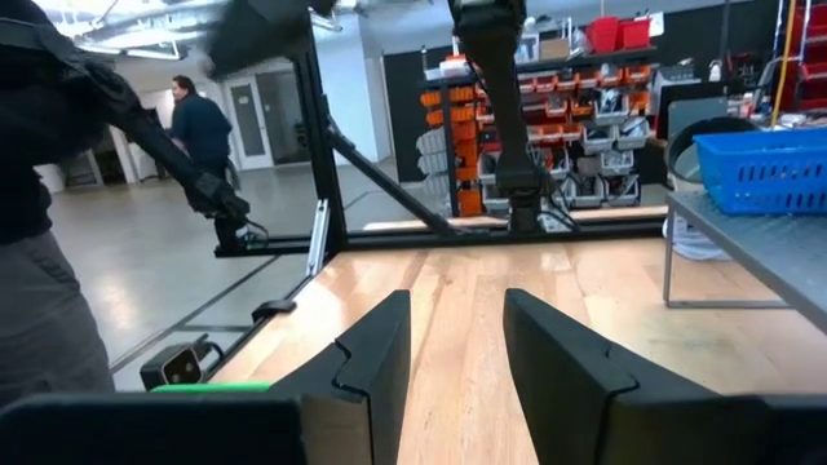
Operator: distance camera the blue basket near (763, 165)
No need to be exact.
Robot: 0.34 metres
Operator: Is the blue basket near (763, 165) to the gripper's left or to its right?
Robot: right
